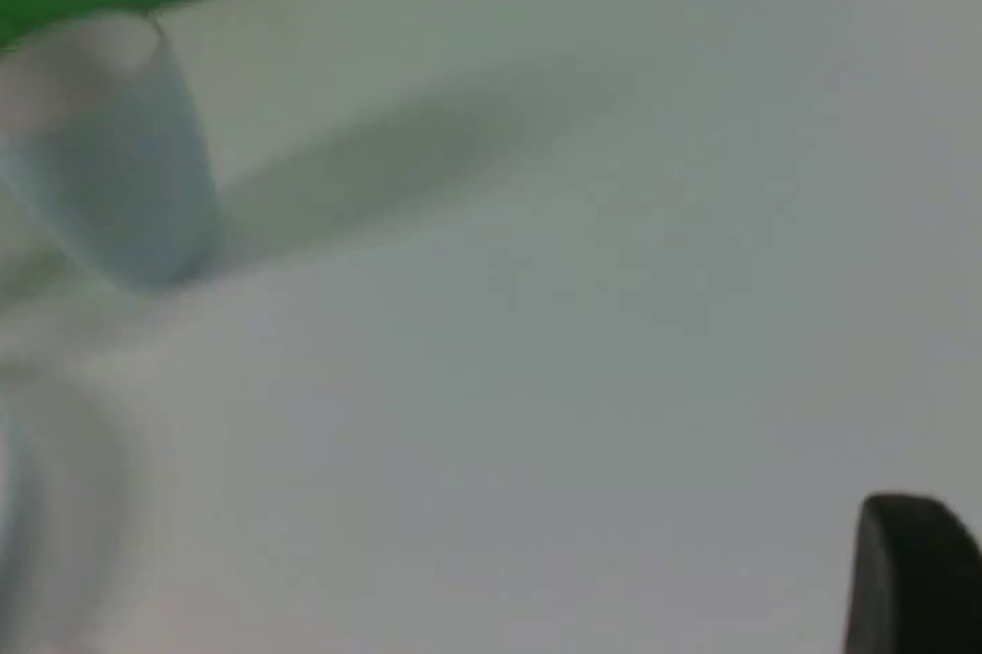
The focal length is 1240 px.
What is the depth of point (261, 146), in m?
0.558
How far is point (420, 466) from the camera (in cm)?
36.5
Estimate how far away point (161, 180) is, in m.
0.413
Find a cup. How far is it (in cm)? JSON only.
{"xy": [102, 154], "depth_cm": 39.5}
